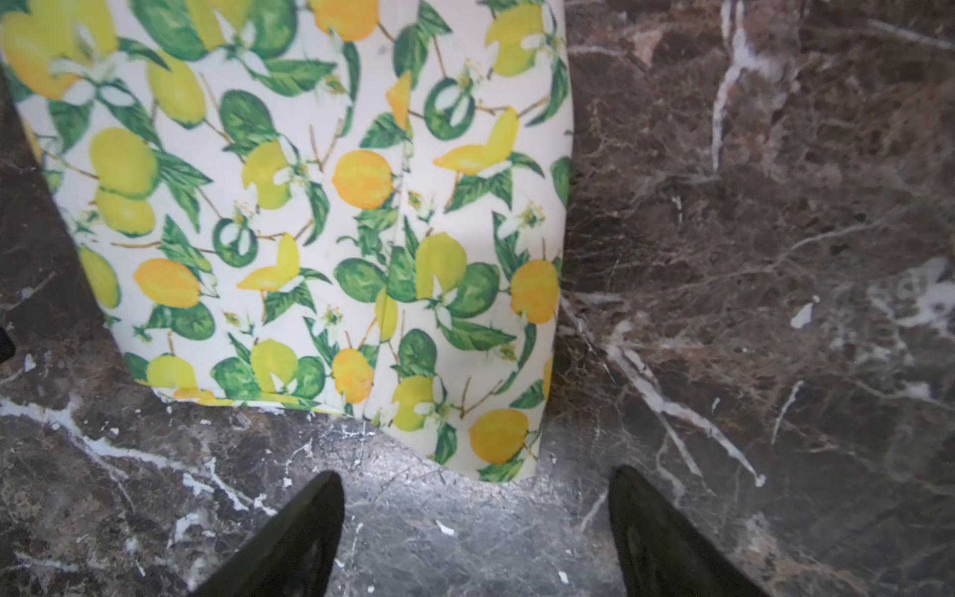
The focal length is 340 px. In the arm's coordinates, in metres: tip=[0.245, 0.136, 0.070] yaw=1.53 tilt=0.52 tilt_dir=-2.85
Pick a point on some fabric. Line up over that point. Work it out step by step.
Fabric: at (306, 170)
Where the gripper would land: (490, 440)
Gap right in the image ≈ -0.071 m
Gap up in the image ≈ 0.097 m
Image right, in the arm's axes = (cos(yaw), sin(yaw)) = (cos(1.53), sin(1.53)) = (0.041, 0.999)
Image up, in the arm's axes = (-sin(yaw), cos(yaw)) = (-0.999, 0.041)
Move = gap right * image right + gap up * image up = -0.071 * (0.041, 0.999) + 0.097 * (-0.999, 0.041) = (-0.100, -0.067) m
Goal = tip + move = (0.245, 0.136) + (-0.100, -0.067) = (0.145, 0.069) m
Length of the move = sqrt((-0.100)^2 + (-0.067)^2) = 0.120 m
Lined up already (within 0.02 m)? 0.120 >= 0.02, so no
